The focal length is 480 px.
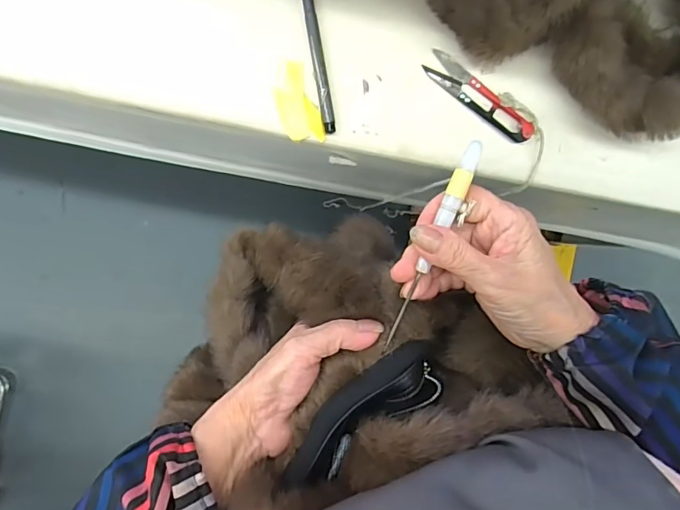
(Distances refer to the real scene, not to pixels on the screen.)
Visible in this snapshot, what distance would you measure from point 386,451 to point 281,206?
102.0 cm

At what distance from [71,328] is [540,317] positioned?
133.8cm

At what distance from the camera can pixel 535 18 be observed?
348 millimetres

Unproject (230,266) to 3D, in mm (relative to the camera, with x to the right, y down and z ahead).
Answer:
(-92, 10, 403)

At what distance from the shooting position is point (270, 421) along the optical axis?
0.961 feet

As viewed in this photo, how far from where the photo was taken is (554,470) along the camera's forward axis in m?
0.216

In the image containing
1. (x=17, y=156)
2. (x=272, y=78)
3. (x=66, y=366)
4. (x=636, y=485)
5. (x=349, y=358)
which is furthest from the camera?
(x=66, y=366)

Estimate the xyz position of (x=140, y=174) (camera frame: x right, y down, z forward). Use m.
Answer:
(-0.488, -0.196, 1.172)

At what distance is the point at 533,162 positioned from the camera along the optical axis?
0.412 metres

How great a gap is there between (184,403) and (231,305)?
8.2 cm

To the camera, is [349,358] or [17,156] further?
[17,156]

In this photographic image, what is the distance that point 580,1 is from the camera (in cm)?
35.0

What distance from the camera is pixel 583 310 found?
0.269 metres

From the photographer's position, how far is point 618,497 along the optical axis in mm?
209

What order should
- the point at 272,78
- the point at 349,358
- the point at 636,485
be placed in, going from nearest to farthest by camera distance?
the point at 636,485 < the point at 349,358 < the point at 272,78

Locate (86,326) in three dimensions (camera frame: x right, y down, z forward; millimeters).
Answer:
(-688, 194, 1301)

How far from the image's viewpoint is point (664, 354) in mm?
264

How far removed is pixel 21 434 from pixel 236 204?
0.886m

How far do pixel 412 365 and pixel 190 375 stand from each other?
181mm

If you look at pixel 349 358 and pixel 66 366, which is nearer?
pixel 349 358

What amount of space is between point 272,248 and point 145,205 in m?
0.958

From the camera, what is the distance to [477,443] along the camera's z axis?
262 millimetres

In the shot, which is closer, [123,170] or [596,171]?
[596,171]
